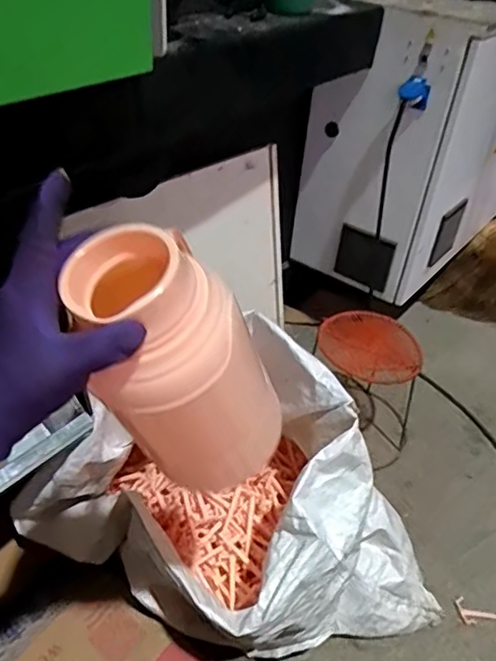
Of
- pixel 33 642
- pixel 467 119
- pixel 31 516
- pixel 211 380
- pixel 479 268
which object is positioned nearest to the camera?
pixel 211 380

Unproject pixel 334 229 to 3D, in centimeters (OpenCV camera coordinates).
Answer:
(21.8, -25.6, 144.4)

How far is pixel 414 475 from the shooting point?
4.165 feet

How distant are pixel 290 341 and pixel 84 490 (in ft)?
1.33

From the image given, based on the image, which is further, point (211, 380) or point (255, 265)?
point (255, 265)

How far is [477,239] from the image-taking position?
1764 millimetres

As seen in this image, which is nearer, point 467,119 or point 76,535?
point 76,535

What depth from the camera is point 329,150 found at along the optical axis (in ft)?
4.42

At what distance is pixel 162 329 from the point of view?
357 mm

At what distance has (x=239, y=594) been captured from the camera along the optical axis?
2.711 feet

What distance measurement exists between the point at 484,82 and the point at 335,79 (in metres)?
0.30

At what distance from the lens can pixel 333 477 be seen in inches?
29.46

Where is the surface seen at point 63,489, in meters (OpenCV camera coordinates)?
(-0.279, 0.239, 0.845)

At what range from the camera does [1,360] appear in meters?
0.36

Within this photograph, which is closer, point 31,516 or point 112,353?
point 112,353

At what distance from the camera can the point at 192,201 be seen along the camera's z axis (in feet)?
3.44

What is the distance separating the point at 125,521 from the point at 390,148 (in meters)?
0.90

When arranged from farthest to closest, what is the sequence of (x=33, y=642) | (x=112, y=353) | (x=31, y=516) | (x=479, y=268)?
(x=479, y=268) > (x=31, y=516) > (x=33, y=642) > (x=112, y=353)

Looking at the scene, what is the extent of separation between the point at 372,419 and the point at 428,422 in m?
0.14

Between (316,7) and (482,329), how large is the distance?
104.3cm

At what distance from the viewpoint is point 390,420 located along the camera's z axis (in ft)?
4.54

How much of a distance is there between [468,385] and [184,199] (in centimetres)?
92.5

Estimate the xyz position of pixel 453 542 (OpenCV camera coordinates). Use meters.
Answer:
(0.405, 0.419, 1.138)
